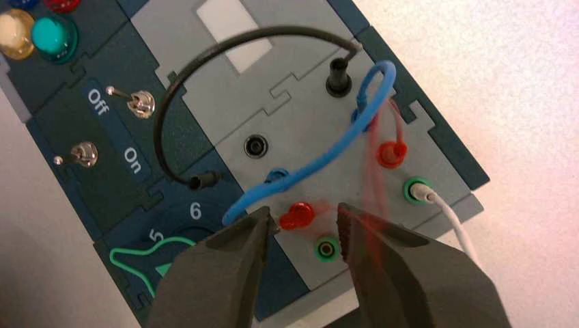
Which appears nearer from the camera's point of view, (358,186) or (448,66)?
(358,186)

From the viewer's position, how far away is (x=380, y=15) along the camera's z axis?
229 mm

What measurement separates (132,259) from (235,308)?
0.120 metres

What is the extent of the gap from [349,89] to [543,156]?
16.6cm

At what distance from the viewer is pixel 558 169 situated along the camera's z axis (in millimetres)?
206

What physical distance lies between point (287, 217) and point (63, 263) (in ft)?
0.949

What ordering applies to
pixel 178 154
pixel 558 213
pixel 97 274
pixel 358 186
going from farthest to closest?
1. pixel 97 274
2. pixel 558 213
3. pixel 178 154
4. pixel 358 186

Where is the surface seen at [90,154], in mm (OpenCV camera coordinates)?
(-127, -6, 186)

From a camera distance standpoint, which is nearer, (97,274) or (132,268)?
(132,268)

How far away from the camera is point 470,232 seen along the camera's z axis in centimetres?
22.0

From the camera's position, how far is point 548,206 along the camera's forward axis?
20.8 centimetres

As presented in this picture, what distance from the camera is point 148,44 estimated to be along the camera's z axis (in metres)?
0.178

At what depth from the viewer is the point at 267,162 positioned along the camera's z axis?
0.536ft

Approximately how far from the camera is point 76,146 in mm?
182

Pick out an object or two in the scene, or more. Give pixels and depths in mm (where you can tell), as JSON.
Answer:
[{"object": "empty green socket", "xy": [325, 249], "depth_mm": 157}, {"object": "blue wire", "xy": [321, 160]}, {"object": "pale grey-white lead", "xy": [450, 219], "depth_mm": 143}, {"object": "black wire", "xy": [225, 48]}, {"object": "socket panel", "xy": [300, 136], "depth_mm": 159}, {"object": "red wire", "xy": [298, 216]}]

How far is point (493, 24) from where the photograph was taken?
212 millimetres

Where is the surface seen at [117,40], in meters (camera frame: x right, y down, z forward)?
(-0.108, -0.077, 0.182)
